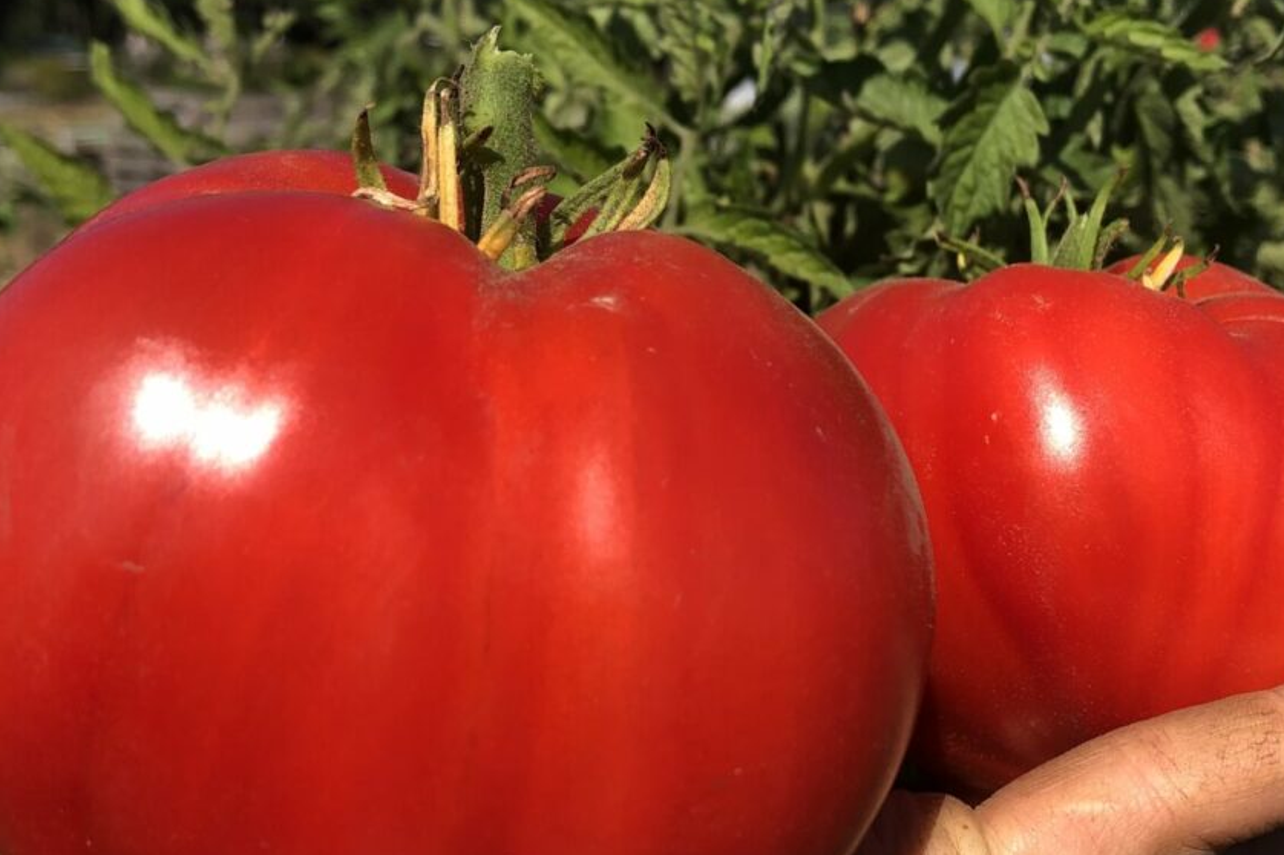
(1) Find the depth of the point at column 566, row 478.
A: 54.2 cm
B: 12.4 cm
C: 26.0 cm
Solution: C
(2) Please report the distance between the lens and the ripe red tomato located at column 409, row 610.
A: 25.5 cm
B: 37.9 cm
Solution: A
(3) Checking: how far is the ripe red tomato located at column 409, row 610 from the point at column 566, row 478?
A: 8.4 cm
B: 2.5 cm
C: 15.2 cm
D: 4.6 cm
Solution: B
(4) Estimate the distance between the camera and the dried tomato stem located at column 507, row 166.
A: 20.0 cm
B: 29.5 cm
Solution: B
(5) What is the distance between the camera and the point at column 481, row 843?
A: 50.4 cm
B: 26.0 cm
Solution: B
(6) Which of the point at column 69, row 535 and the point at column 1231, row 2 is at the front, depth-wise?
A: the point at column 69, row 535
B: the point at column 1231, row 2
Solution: A
